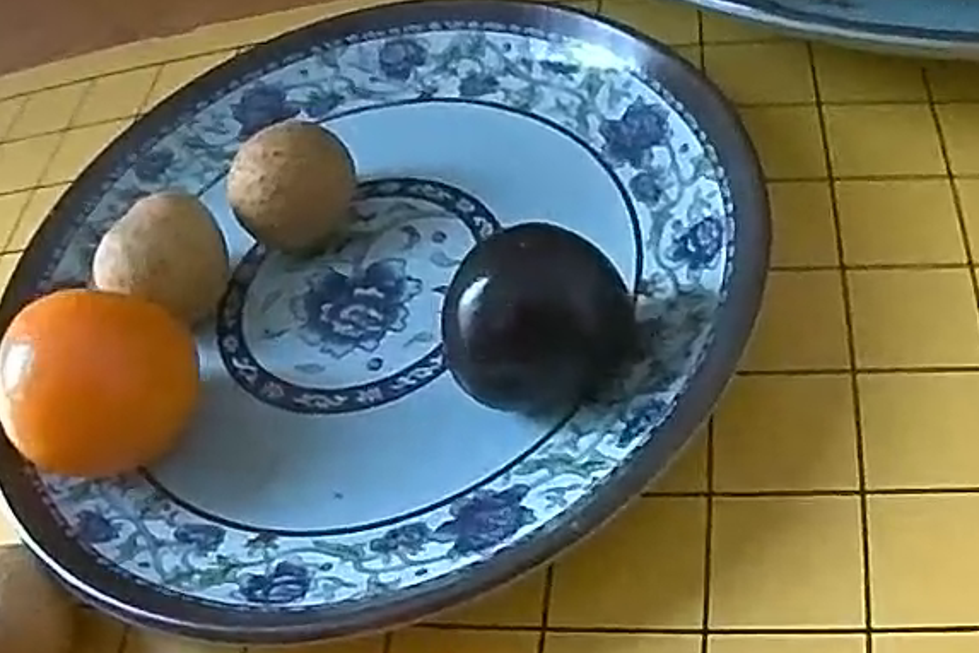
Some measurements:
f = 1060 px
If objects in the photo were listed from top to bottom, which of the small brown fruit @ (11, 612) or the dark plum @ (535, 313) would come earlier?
The dark plum
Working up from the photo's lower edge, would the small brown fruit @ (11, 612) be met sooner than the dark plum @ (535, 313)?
Yes
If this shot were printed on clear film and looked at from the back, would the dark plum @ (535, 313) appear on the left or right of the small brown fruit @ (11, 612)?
Left
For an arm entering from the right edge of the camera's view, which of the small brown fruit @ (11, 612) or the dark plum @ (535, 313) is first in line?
The dark plum
